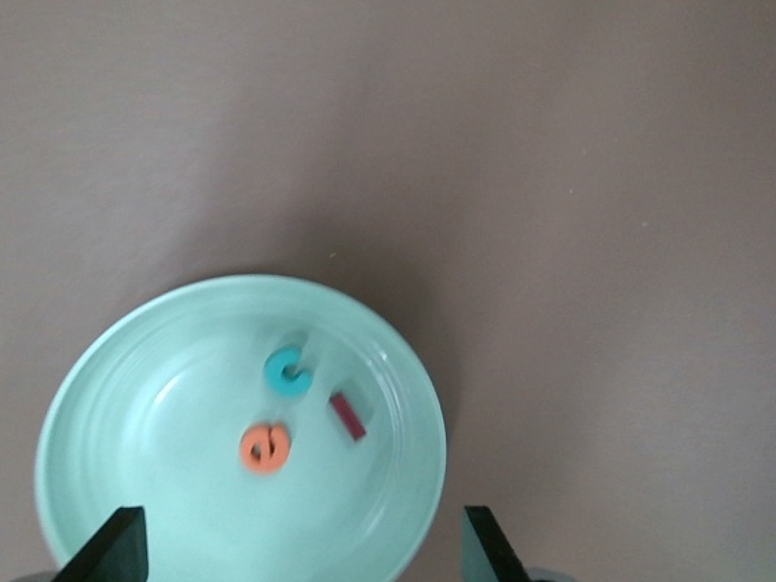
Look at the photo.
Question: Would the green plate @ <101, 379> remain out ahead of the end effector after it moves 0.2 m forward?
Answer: no

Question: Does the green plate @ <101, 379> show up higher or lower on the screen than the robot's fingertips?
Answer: The green plate @ <101, 379> is higher in the frame.

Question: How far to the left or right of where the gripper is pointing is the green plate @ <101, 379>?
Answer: 104 mm left, more or less.

